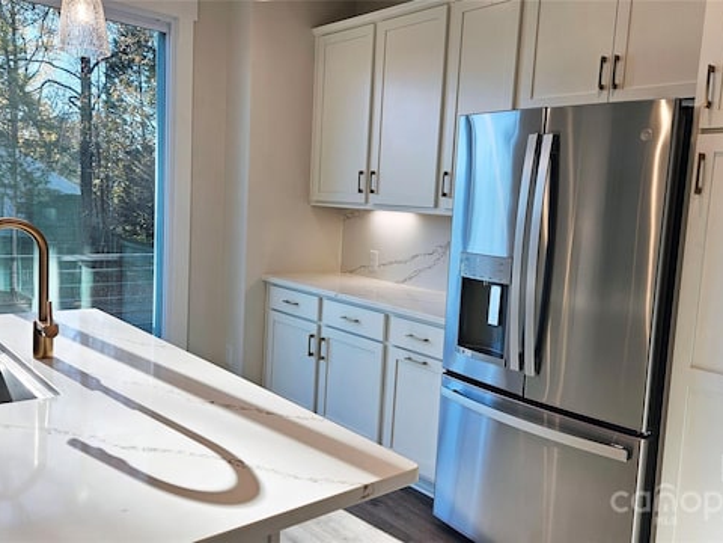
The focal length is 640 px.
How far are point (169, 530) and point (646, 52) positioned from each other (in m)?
2.24

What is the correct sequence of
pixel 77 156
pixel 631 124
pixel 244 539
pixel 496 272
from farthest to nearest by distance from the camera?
pixel 77 156, pixel 496 272, pixel 631 124, pixel 244 539

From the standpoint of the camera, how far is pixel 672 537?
1965 mm

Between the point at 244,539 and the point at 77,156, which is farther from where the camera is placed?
the point at 77,156

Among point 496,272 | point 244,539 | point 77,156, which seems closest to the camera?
point 244,539

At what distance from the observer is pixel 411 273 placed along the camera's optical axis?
376cm

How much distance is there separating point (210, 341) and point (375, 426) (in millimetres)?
1477

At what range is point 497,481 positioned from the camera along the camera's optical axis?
2.37 meters

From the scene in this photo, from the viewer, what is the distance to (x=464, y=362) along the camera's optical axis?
2.46 metres

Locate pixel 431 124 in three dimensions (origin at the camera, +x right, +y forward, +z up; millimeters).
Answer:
(351, 3179, 735)

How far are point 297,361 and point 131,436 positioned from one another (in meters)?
2.51

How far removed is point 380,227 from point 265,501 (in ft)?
10.1

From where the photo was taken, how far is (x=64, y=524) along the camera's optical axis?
866 mm

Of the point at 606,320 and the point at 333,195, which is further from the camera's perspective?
the point at 333,195

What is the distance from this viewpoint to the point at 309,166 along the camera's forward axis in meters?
4.04

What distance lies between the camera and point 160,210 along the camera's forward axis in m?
3.95

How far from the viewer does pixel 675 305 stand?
192 cm

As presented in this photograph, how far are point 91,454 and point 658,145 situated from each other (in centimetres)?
170

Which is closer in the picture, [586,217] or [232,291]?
[586,217]

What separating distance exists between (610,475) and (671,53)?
148 cm

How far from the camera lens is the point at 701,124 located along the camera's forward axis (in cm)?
184

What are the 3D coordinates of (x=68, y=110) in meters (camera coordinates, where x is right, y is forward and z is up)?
(-1.59, 3.57, 0.87)

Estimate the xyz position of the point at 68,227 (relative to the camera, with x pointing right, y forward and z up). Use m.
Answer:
(-1.63, 3.64, 0.25)
